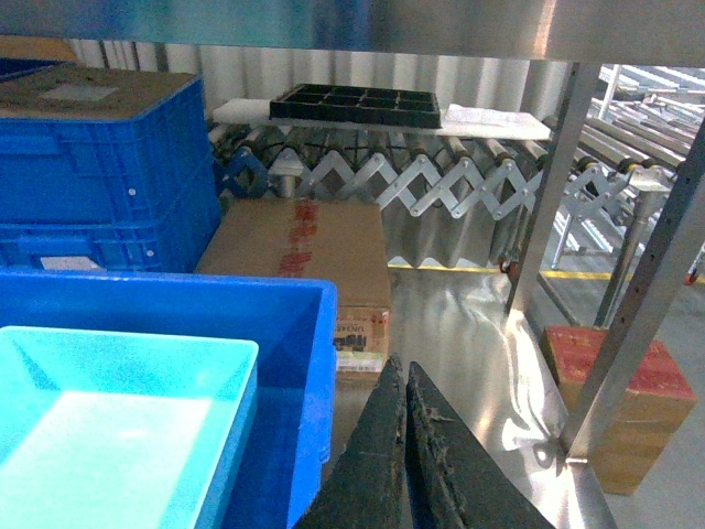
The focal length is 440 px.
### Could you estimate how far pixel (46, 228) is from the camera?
26.6in.

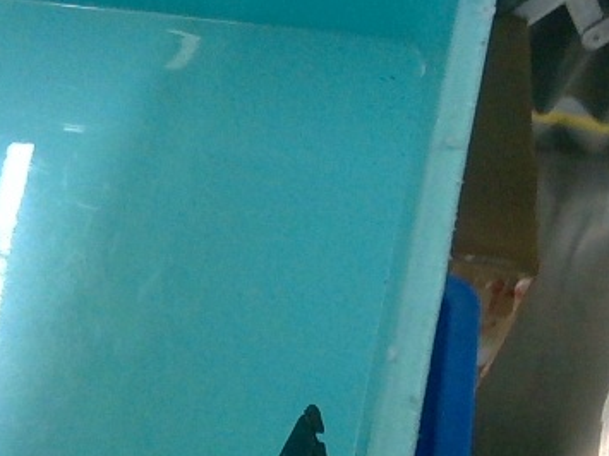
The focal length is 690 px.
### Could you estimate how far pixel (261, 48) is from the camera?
7.5in.

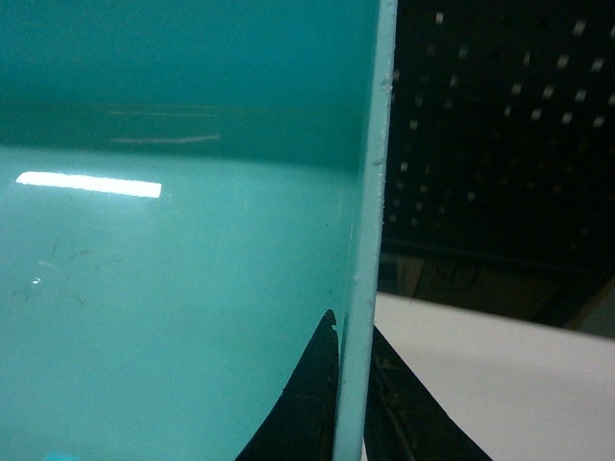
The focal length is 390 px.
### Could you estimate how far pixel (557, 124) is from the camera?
20.1in.

